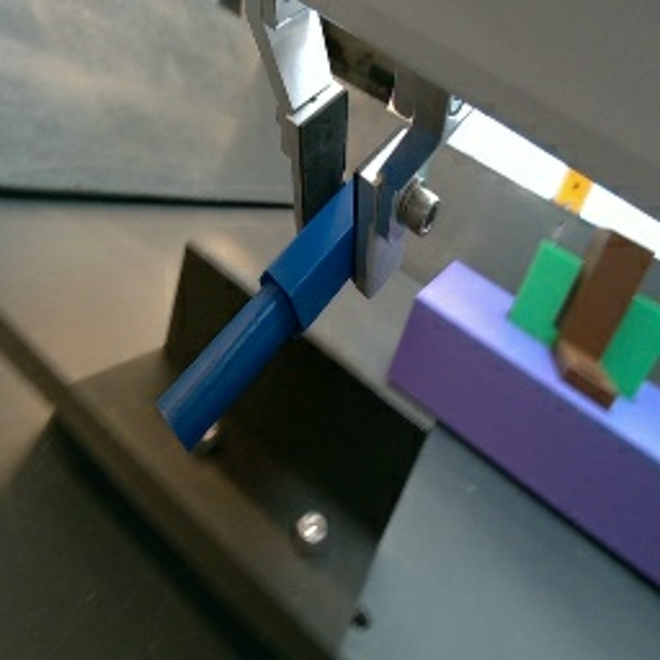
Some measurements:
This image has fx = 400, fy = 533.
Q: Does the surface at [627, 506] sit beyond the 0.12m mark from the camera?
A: yes
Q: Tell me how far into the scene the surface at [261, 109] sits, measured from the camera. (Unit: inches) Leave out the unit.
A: 21.8
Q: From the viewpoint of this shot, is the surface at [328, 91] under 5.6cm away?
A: no
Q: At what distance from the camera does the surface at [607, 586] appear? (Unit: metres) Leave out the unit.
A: 0.218
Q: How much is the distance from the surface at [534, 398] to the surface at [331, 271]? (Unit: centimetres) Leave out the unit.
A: 17.3
